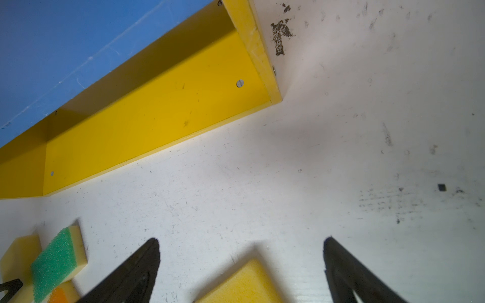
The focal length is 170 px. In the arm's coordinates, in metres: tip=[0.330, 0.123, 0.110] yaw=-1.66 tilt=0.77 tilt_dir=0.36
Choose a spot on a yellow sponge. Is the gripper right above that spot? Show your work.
Yellow sponge: pixel (248, 286)
Where the gripper would land: (275, 217)
Gap right in the image ≈ -0.024 m
Gap up in the image ≈ -0.056 m
Image right, in the arm's axes = (cos(yaw), sin(yaw)) = (cos(-1.66), sin(-1.66)) = (-0.089, -0.996)
Image up, in the arm's axes = (-sin(yaw), cos(yaw)) = (0.996, -0.089)
Move = gap right · image right + gap up · image up = -0.024 · (-0.089, -0.996) + (-0.056) · (0.996, -0.089) = (-0.054, 0.029) m
New position = tip + move = (0.330, 0.123) + (-0.054, 0.029) = (0.276, 0.152) m
Distance to move = √((-0.054)² + 0.029²) = 0.061 m
Lined up (within 0.02 m)? 0.061 ≥ 0.02, so no
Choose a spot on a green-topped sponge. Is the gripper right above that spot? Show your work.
Green-topped sponge: pixel (59, 262)
Where the gripper would land: (275, 217)
Gap right in the image ≈ -0.357 m
Gap up in the image ≈ -0.083 m
Image right, in the arm's axes = (cos(yaw), sin(yaw)) = (cos(-1.66), sin(-1.66)) = (-0.089, -0.996)
Image up, in the arm's axes = (-sin(yaw), cos(yaw)) = (0.996, -0.089)
Move = gap right · image right + gap up · image up = -0.357 · (-0.089, -0.996) + (-0.083) · (0.996, -0.089) = (-0.051, 0.363) m
New position = tip + move = (0.330, 0.123) + (-0.051, 0.363) = (0.279, 0.486) m
Distance to move = √((-0.051)² + 0.363²) = 0.367 m
Lined up (within 0.02 m)? 0.367 ≥ 0.02, so no
